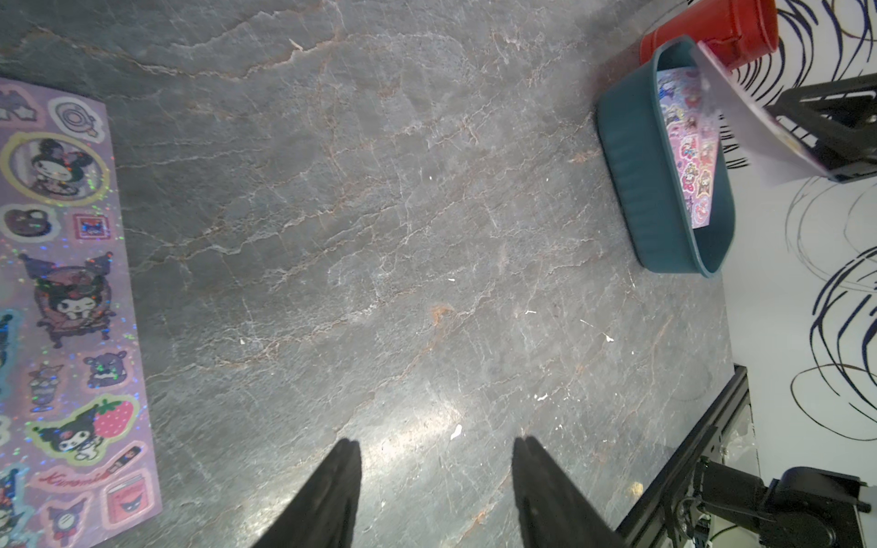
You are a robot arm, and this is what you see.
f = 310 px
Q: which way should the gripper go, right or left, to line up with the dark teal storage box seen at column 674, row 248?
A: right
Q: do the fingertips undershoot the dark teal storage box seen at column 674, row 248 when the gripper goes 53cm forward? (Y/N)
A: N
